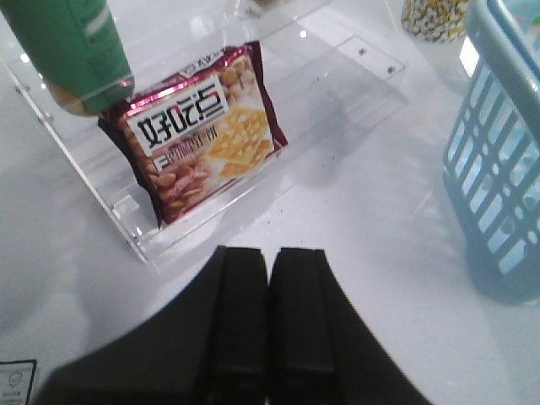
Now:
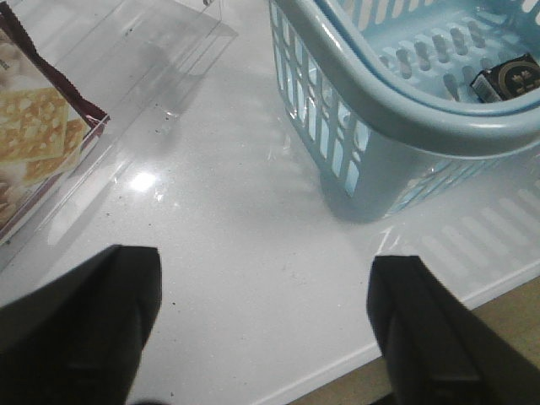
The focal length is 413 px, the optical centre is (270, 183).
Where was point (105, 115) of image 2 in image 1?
[286, 142]
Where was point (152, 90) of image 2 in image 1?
[324, 131]
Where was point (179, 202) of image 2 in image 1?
[329, 230]
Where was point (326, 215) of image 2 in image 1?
[467, 285]
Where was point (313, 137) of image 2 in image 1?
[473, 209]
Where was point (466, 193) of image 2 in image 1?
out of view
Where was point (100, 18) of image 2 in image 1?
[294, 64]
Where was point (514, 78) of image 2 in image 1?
out of view
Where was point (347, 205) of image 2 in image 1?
[489, 281]
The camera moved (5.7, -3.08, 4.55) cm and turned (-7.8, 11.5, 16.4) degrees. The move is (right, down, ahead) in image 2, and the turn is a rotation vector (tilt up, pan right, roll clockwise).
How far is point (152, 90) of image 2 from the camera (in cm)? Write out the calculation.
Same point in image 1: (324, 131)
Lens distortion: small
With the camera's turn undone = (324, 131) rotated by (7.8, -11.5, -16.4) degrees = (217, 72)
Parallax in x = 217 − 152 = 65 px
Pixels from centre = 217 − 270 = -53 px
Depth = (focal length × move right − pixels from centre × move ahead) / parallax = (413 × 5.7 − (-53) × 4.55) / 65 = (2354.1 − (-241.15)) / 65 = 2595.25 / 65 = 39.9 cm
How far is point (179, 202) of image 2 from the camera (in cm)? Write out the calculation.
Same point in image 1: (329, 230)
Lens distortion: small
With the camera's turn undone = (329, 230) rotated by (7.8, -11.5, -16.4) degrees = (249, 167)
Parallax in x = 249 − 179 = 70 px
Pixels from centre = 249 − 270 = -21 px
Depth = (focal length × move right − pixels from centre × move ahead) / parallax = (413 × 5.7 − (-21) × 4.55) / 70 = (2354.1 − (-95.55)) / 70 = 2449.65 / 70 = 35.0 cm
